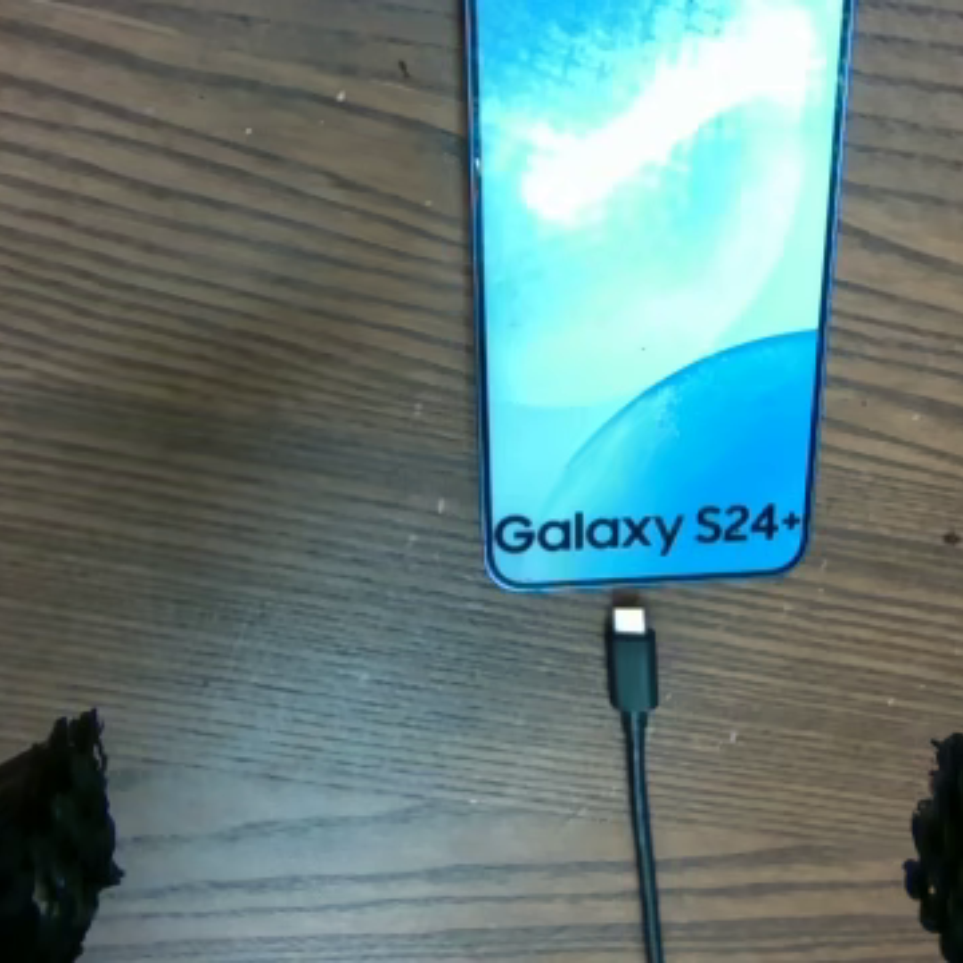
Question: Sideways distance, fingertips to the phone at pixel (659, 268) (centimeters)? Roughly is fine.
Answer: Looks like 3 centimeters to the right.

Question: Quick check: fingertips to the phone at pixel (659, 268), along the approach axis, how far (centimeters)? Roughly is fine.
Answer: Roughly 11 centimeters ahead of the tips.

